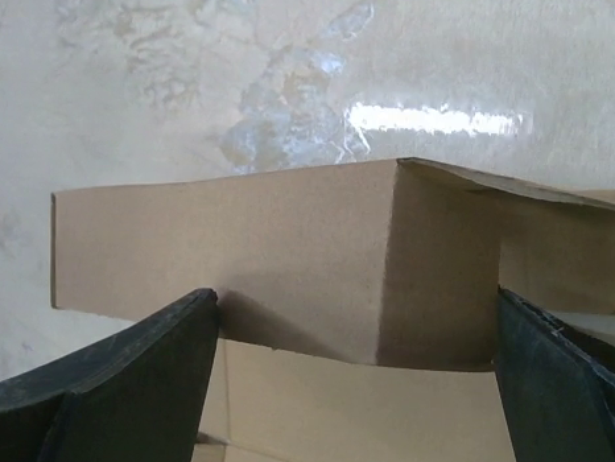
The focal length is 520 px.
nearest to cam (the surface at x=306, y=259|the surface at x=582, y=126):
the surface at x=306, y=259
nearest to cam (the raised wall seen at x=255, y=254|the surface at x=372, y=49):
the raised wall seen at x=255, y=254
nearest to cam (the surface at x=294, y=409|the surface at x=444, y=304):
the surface at x=444, y=304
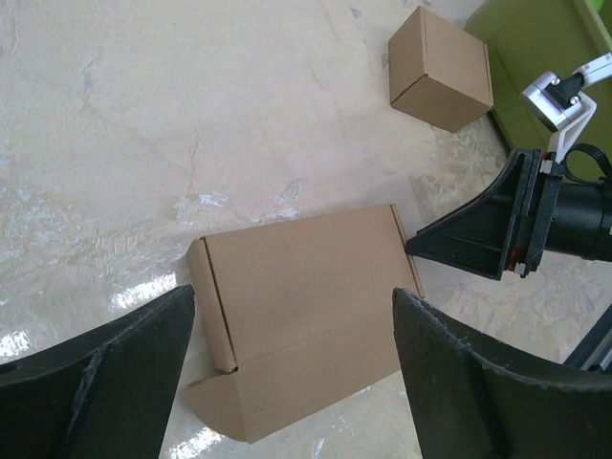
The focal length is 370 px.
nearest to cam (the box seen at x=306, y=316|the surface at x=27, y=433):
the surface at x=27, y=433
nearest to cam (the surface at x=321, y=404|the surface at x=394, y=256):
the surface at x=321, y=404
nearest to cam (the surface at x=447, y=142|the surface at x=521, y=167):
the surface at x=521, y=167
